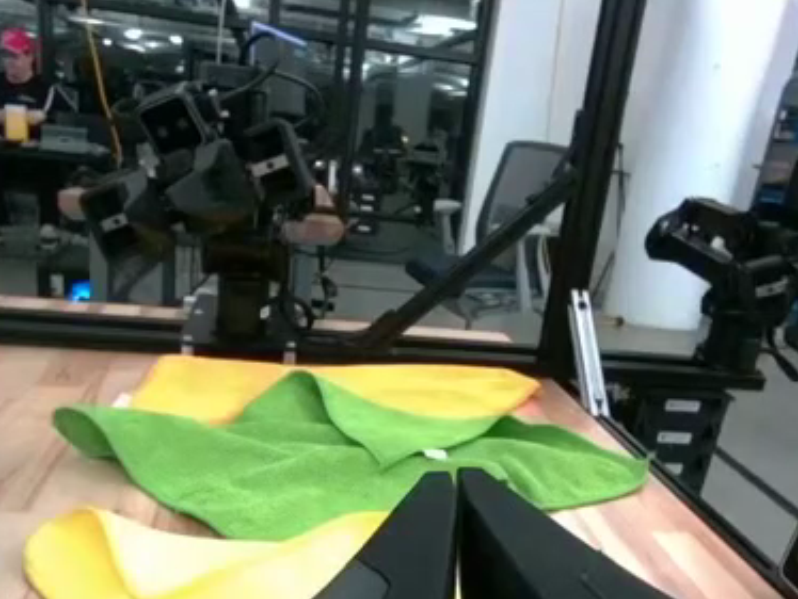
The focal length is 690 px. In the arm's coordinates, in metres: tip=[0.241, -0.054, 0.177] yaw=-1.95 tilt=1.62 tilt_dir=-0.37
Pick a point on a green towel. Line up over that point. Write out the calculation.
Green towel: pixel (316, 459)
Spot straight below the gripper: below the image
Error right in the image ≈ -0.042 m
Error up in the image ≈ 0.373 m
Image right, in the arm's axes = (cos(yaw), sin(yaw)) = (cos(-1.95), sin(-1.95)) = (-0.370, -0.929)
Image up, in the arm's axes = (-sin(yaw), cos(yaw)) = (0.929, -0.370)
Move = error right × image right + error up × image up = -0.042 × (-0.370, -0.929) + 0.373 × (0.929, -0.370) = (0.362, -0.099) m
New position = tip + move = (0.241, -0.054) + (0.362, -0.099) = (0.603, -0.153) m
Length of the move = √(0.362² + (-0.099)²) = 0.375 m
Lined up before the move (within 0.02 m)? 0.375 ≥ 0.02, so no
